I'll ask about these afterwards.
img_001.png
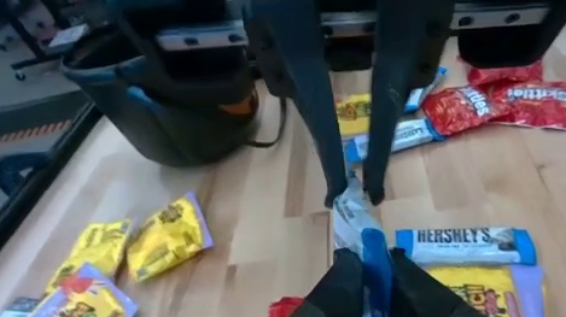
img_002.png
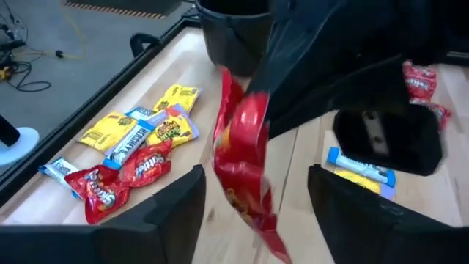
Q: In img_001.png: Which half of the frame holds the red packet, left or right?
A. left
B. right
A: B
